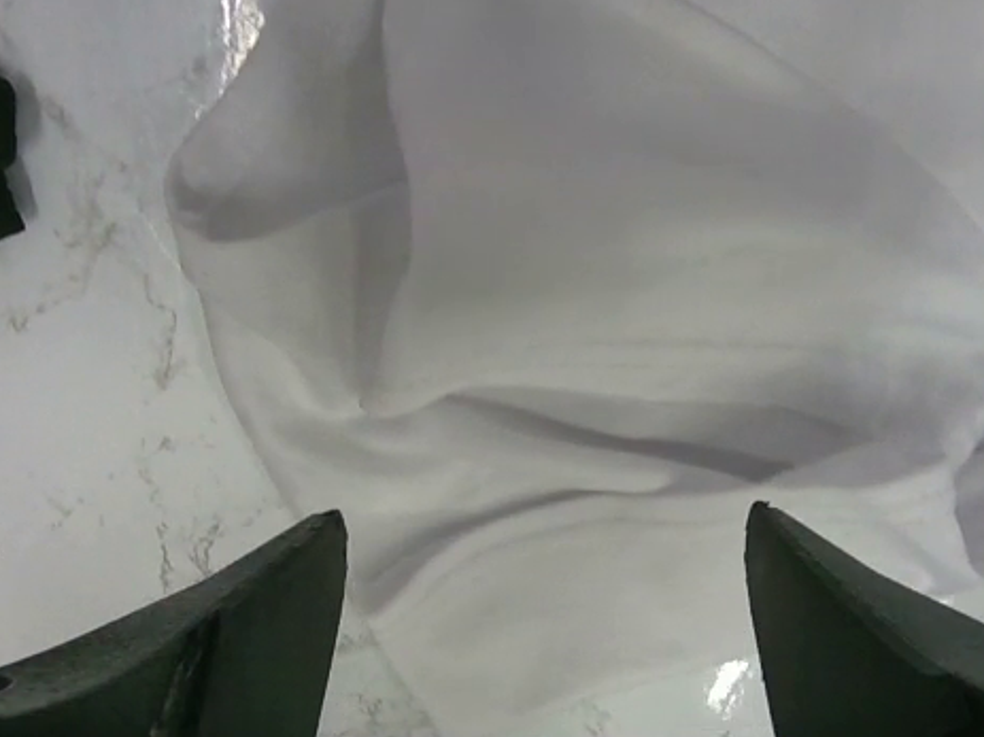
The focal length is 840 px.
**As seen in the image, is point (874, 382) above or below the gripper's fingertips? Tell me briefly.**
In the image, point (874, 382) is above the gripper's fingertips.

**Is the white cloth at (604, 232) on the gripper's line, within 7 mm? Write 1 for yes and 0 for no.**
0

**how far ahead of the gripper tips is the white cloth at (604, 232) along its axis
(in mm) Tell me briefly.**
72 mm.

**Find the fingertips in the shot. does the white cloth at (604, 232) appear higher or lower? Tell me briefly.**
The white cloth at (604, 232) is higher in the shot.

